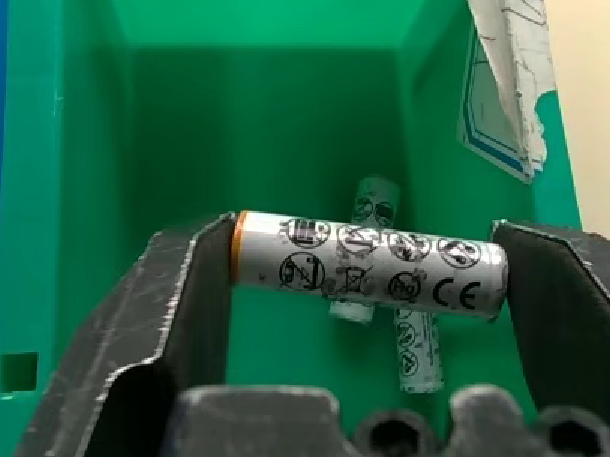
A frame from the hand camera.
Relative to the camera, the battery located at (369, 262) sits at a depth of 10.3 centimetres.
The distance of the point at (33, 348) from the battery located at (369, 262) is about 6.4 centimetres.
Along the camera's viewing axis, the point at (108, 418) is 6.0 centimetres out.
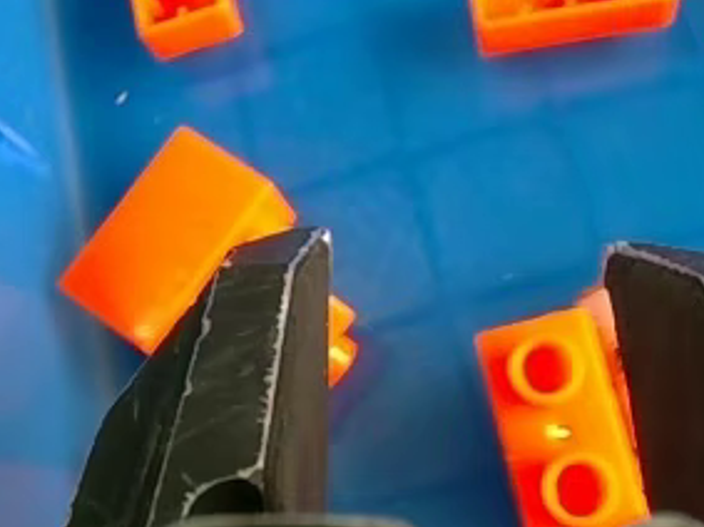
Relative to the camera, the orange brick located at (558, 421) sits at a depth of 13.8 centimetres.
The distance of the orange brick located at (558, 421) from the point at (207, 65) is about 9.9 centimetres.
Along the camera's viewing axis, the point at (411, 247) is 17.5 centimetres out.
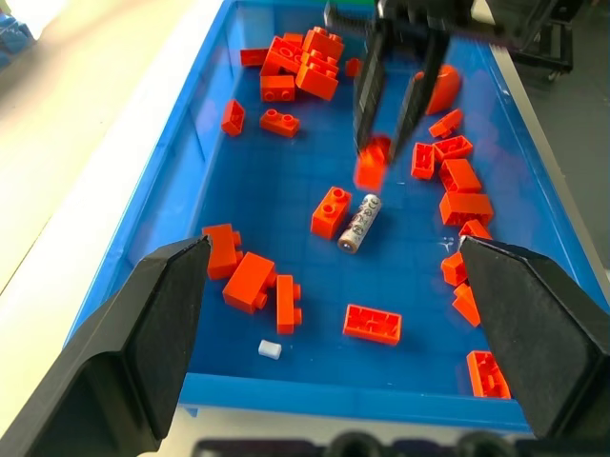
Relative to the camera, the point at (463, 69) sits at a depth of 32.3 centimetres.
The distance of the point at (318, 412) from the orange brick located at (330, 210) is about 13.3 centimetres.
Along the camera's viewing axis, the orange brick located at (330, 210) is 24.1 centimetres out.
